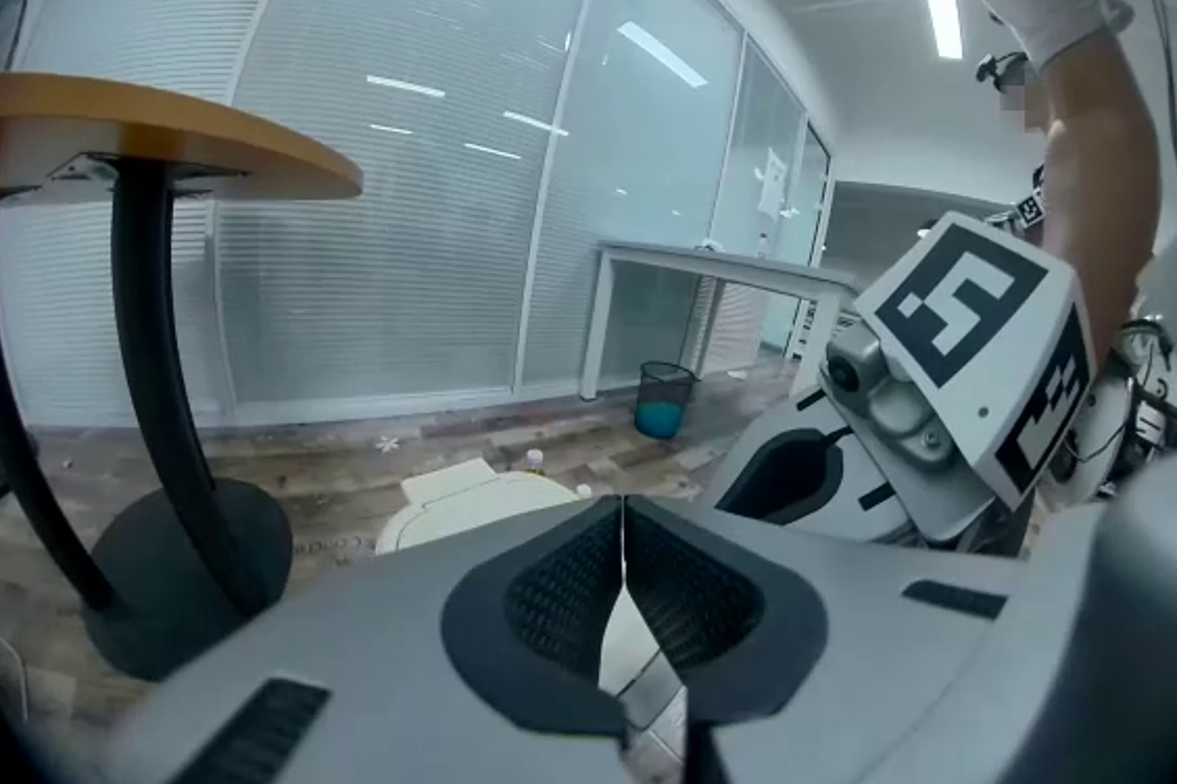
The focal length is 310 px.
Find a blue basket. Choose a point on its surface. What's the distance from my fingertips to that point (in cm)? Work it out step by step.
Where the fingertips would meet: pixel (644, 493), depth ≈ 11.0 cm
Blue basket: pixel (664, 401), depth ≈ 126.5 cm
Forward = object depth - fingertip depth = 126.5 - 11.0 = 115.5 cm
Right of the fingertips ≈ 16.3 cm
Down from the fingertips ≈ 16.2 cm
Distance = √(forward² + right² + down²) = √(115.5² + 16.3² + 16.2²) = 117.8 cm
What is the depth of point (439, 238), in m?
0.952
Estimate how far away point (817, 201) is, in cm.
282.0
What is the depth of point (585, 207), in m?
1.248
